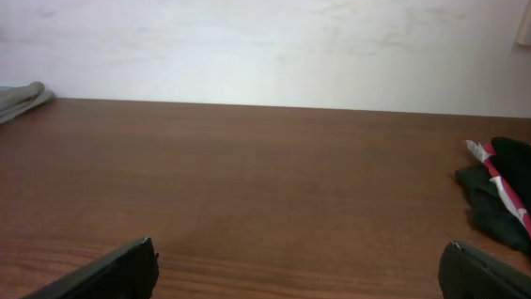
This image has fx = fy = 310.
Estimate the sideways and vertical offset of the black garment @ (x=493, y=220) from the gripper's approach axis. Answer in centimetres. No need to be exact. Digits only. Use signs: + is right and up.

[22, -15]

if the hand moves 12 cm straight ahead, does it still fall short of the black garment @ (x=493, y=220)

Yep

